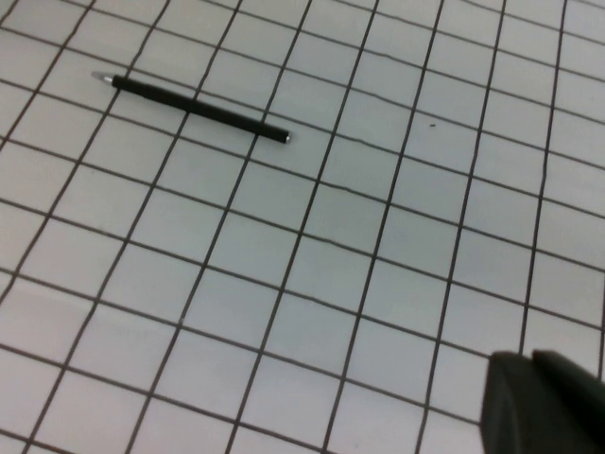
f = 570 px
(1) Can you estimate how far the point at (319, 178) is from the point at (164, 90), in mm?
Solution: Looks like 123 millimeters.
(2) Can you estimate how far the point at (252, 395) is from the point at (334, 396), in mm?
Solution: Looks like 48 millimeters.
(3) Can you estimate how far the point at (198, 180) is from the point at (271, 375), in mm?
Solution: Looks like 136 millimeters.
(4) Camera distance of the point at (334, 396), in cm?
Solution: About 33.7 centimeters from the camera.
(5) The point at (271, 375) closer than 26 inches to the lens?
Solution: yes
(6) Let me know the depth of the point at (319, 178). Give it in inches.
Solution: It's about 15.5 inches away.
